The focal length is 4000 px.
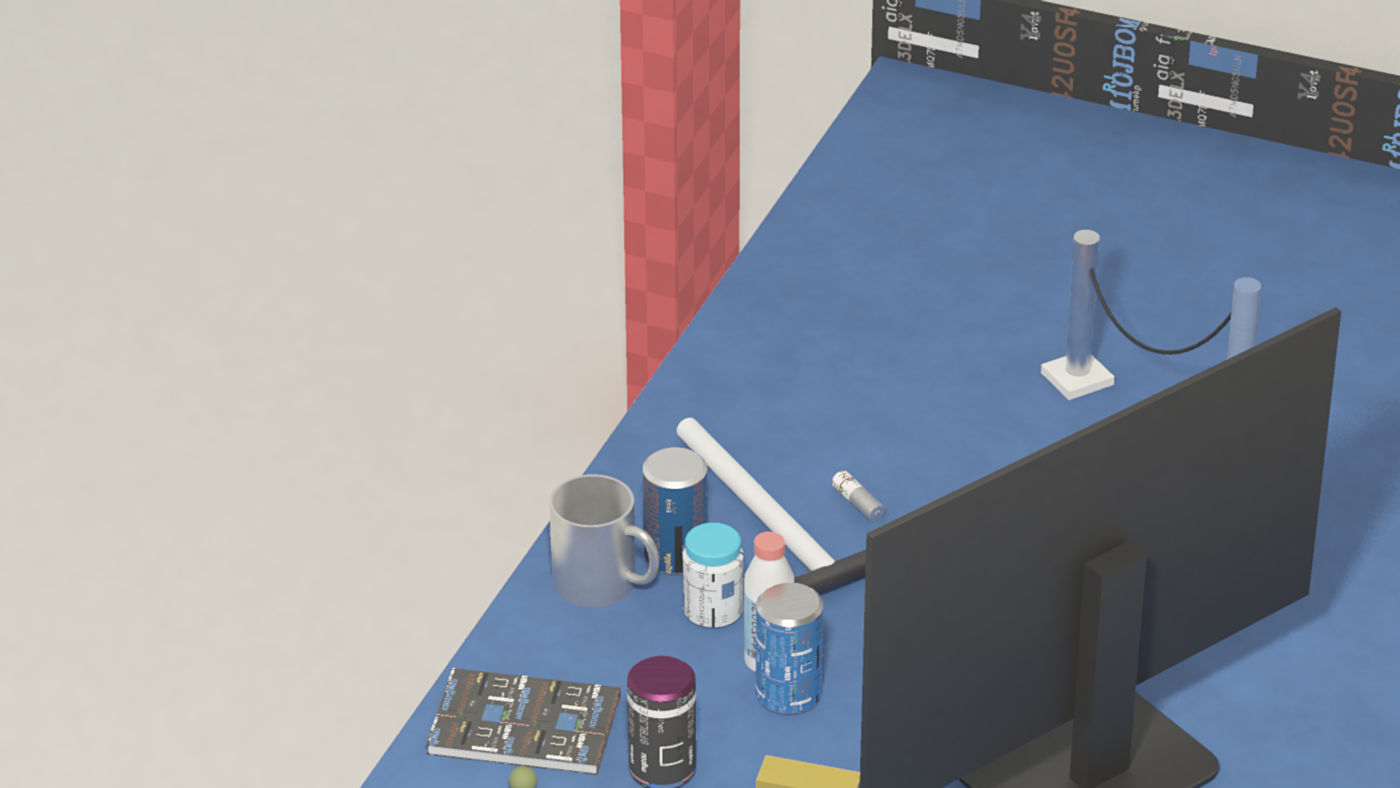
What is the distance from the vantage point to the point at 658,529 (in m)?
4.11

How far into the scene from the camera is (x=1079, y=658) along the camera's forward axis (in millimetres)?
3788

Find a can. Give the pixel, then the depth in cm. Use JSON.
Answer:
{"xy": [673, 503], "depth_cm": 408.5}

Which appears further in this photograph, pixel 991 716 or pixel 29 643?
pixel 29 643

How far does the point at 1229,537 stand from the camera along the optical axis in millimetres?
3849

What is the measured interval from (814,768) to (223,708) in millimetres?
1570

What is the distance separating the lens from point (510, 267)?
6012 mm

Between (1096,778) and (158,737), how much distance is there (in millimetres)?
1701

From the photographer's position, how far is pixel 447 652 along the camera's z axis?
17.411ft

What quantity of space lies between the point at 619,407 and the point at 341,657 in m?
0.65

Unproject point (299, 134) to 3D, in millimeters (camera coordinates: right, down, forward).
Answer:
(-631, -409, 6304)

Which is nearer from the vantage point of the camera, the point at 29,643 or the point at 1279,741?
the point at 1279,741

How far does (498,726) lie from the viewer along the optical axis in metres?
3.94

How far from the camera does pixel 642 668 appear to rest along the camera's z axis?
384.4cm

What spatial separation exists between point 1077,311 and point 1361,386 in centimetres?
33.4

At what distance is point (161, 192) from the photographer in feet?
20.26

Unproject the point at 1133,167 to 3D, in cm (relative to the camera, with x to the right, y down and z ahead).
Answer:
(51.4, -26.9, 474.7)

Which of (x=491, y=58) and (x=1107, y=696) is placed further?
(x=491, y=58)
